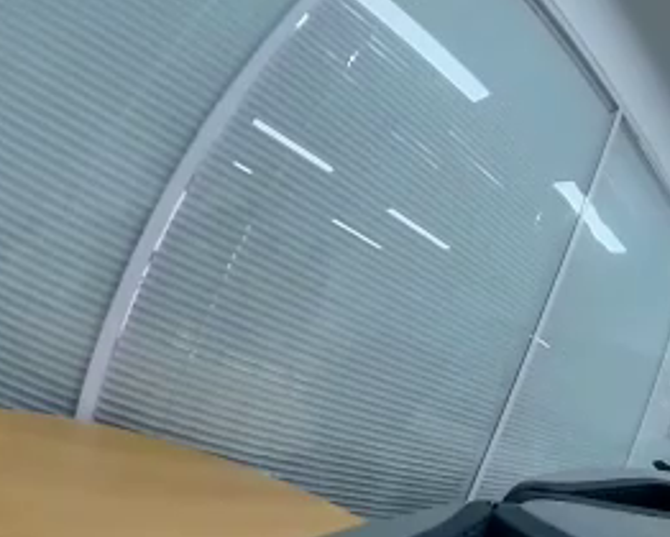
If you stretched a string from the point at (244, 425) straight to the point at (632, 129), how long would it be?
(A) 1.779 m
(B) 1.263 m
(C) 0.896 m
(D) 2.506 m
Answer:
A
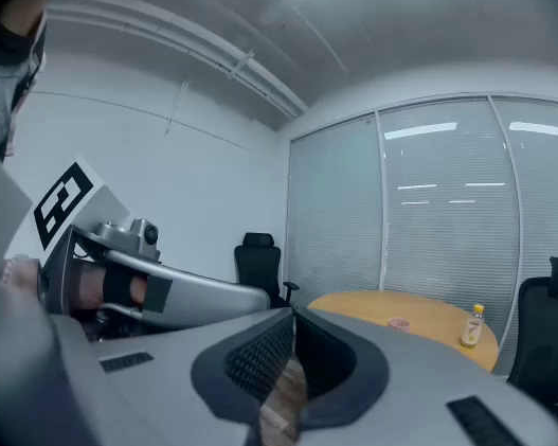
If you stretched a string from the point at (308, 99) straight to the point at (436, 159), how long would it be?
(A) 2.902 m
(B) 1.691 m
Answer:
B
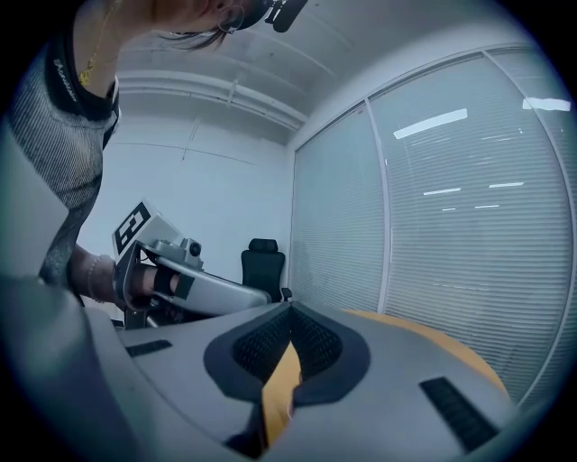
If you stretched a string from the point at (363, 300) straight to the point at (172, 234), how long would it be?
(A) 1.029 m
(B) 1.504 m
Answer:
A
